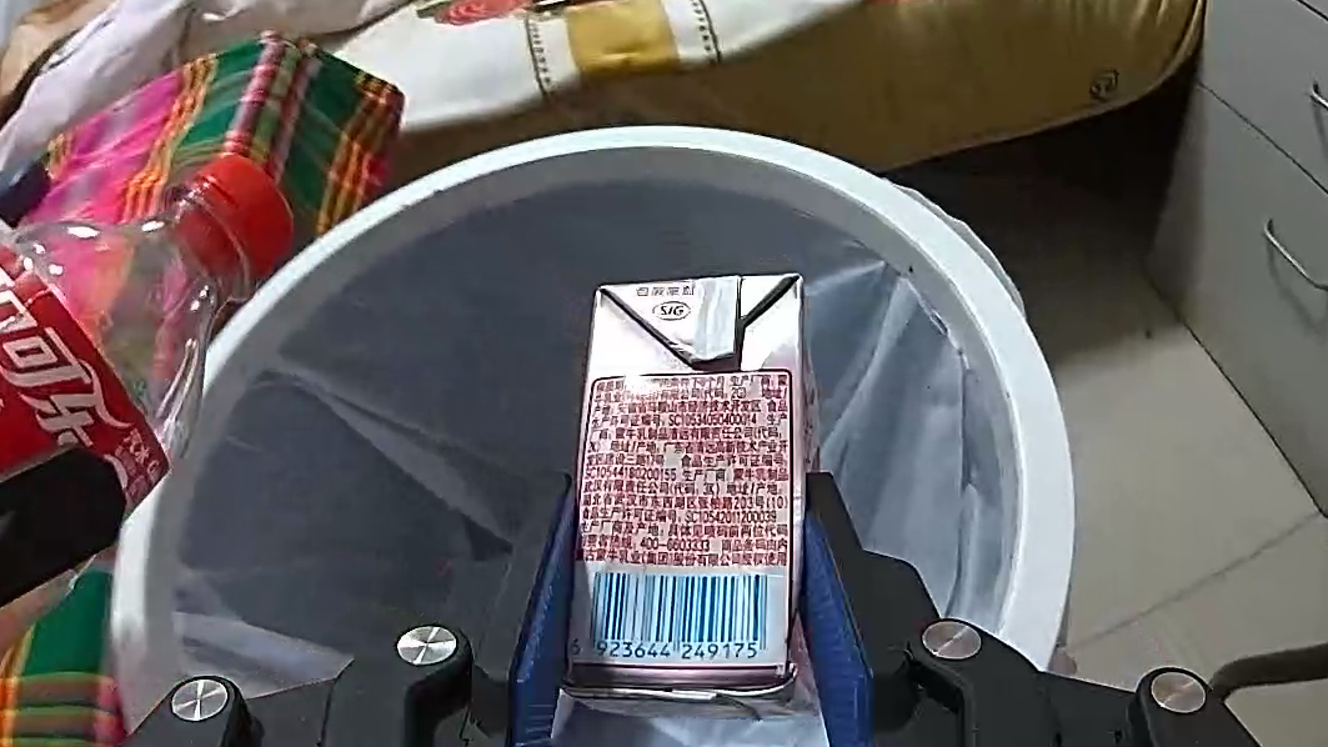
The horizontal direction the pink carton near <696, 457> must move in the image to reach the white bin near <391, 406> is left.
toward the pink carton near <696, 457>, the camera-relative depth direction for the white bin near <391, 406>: closer
